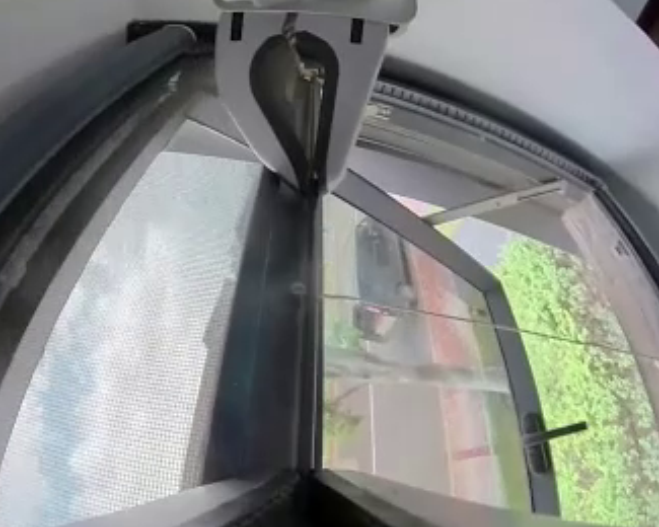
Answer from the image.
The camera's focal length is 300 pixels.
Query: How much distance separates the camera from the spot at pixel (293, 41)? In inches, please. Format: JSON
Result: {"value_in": 6.0}
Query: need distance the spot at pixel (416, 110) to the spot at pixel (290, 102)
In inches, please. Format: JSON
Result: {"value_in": 13.9}
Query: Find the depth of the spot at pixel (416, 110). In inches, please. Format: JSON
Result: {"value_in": 18.1}
